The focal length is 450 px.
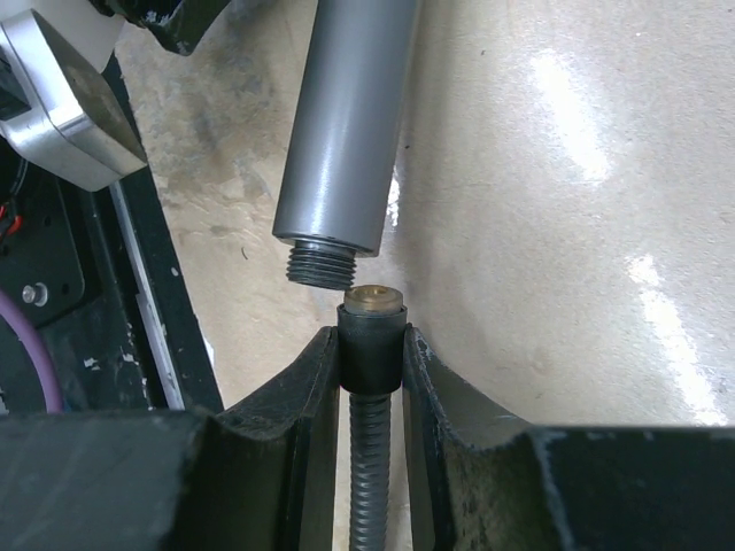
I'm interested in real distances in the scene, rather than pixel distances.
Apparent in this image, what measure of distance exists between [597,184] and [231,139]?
160 millimetres

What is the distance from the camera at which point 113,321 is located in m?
0.24

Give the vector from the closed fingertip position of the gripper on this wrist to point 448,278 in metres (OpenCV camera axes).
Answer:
(0.029, -0.020, 0.023)

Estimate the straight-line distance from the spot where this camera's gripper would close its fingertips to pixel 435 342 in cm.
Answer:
3.5

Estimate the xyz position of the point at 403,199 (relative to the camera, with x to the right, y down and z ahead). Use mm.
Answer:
(11, -33, 180)

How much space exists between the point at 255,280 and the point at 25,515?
181 millimetres

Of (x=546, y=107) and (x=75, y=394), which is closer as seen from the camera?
(x=546, y=107)

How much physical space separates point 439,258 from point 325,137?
0.235 ft

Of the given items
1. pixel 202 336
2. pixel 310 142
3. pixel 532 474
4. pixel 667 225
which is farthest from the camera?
pixel 202 336

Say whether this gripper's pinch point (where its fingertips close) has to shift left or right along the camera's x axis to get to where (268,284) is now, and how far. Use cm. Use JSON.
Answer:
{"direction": "left", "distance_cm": 4.8}

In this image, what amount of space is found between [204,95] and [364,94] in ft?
0.44

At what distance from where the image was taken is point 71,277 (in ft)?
0.78

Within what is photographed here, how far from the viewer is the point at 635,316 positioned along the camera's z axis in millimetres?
148

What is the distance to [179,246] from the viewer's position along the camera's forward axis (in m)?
0.23

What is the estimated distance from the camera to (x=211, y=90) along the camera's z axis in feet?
0.72

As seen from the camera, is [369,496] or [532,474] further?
[369,496]

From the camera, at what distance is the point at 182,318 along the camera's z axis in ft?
0.80

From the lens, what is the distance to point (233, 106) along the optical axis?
0.21 meters

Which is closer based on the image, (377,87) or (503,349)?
(377,87)

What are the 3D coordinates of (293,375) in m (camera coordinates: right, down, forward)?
(-0.018, 0.021, 0.100)

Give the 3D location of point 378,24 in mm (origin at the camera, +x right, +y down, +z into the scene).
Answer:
(0, -70, 122)

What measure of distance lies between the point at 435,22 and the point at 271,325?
14.3 centimetres

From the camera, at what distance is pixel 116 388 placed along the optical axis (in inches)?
9.30

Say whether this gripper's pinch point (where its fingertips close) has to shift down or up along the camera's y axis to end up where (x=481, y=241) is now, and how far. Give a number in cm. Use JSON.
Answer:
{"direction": "up", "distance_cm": 3.3}

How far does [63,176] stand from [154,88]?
113mm

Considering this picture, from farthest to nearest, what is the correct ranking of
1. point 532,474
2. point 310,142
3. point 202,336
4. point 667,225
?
1. point 202,336
2. point 667,225
3. point 310,142
4. point 532,474

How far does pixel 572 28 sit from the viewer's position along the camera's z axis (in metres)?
0.16
